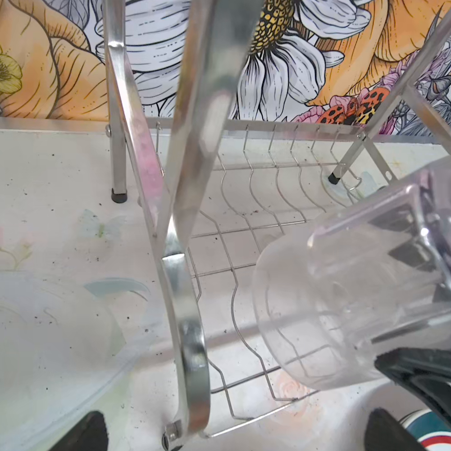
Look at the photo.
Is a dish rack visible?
Yes.
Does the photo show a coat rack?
No.
